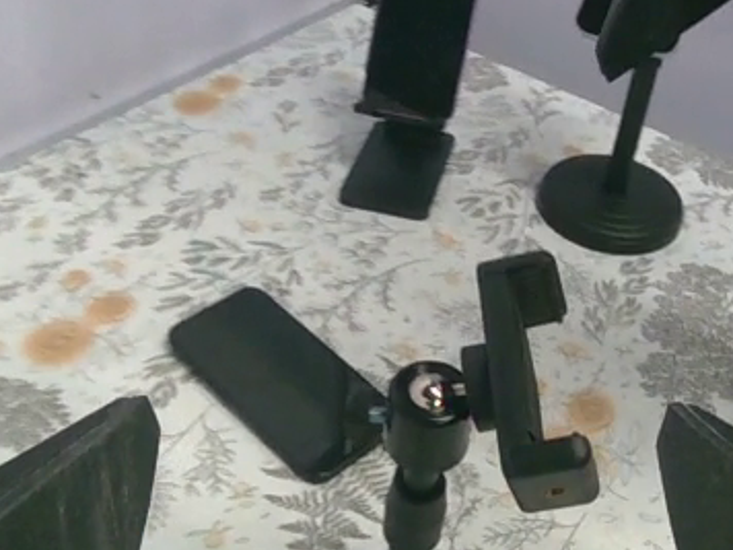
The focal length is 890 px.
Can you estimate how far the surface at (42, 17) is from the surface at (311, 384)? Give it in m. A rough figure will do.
Approximately 0.38 m.
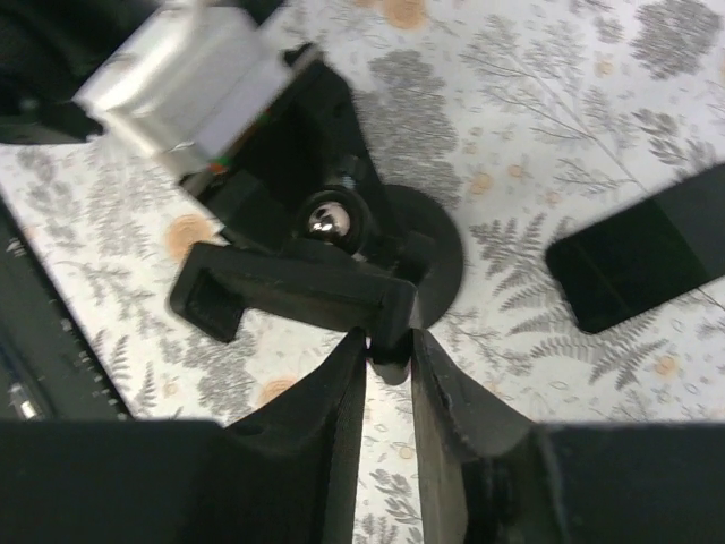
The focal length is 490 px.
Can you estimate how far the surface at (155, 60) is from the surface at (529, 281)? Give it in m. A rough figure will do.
Approximately 0.28 m.
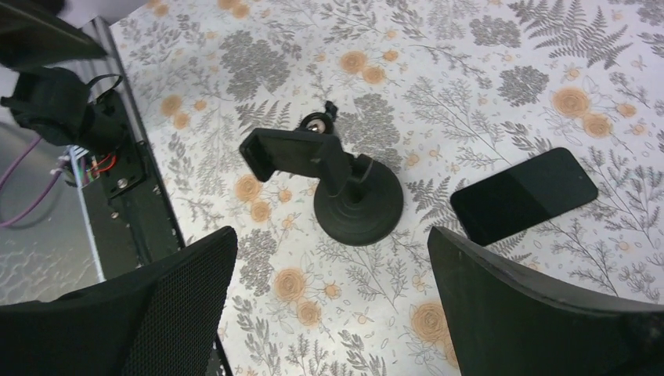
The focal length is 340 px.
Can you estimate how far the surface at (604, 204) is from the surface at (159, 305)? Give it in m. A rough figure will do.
Approximately 0.44 m.
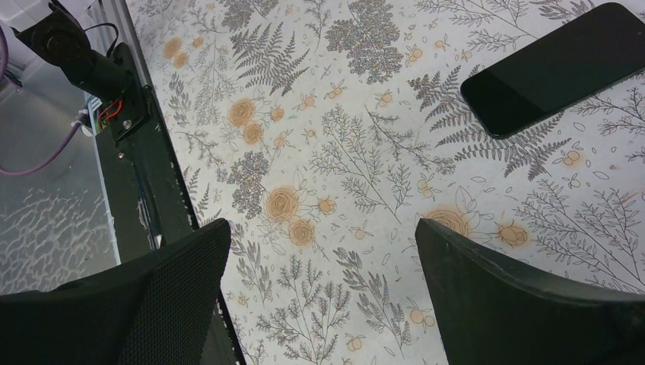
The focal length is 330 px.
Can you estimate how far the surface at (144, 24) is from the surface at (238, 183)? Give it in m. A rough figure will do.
Approximately 0.41 m.
